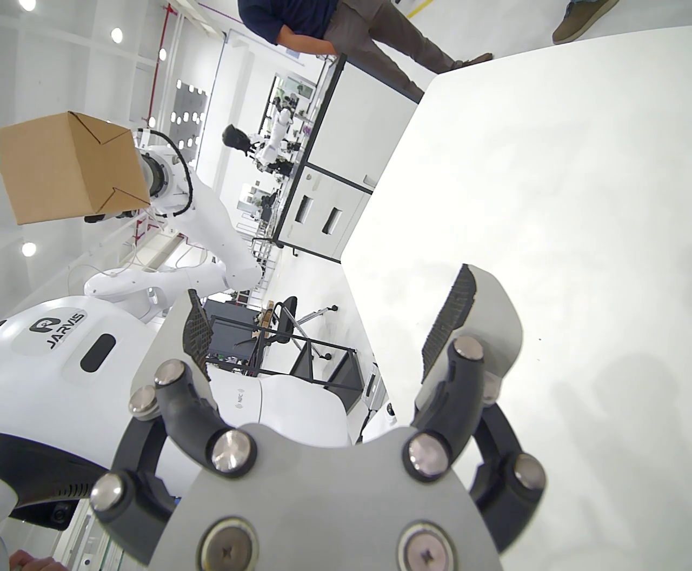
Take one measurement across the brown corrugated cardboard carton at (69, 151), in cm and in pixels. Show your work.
Real size ≈ 8.2 cm
Edge pixels: (65, 113), (78, 216)
Apparent size = √((78 - 65)² + (216 - 113)²) = 104 px
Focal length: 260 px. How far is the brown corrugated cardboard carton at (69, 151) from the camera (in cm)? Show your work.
Depth = focal length · real size / apparent size = 260 · 8.2 / 104 = 20.5 cm
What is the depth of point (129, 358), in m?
0.39
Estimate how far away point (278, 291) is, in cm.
500.7
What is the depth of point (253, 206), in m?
5.73
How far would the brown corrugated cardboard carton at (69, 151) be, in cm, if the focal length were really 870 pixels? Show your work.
Depth = focal length · real size / apparent size = 870 · 8.2 / 104 = 68.6 cm
